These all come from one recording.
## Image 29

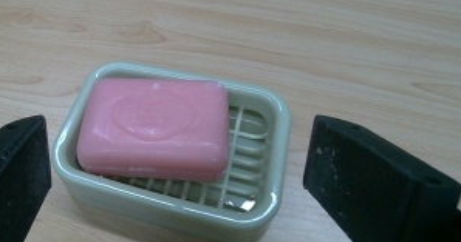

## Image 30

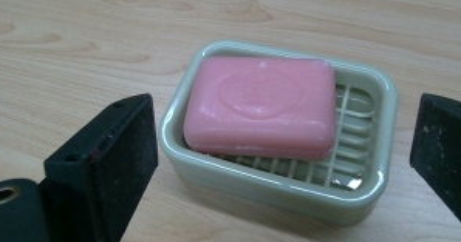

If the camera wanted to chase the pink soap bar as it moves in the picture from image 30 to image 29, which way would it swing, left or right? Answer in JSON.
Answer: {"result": "left"}
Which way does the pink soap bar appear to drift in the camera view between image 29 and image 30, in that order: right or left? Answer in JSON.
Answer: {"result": "right"}
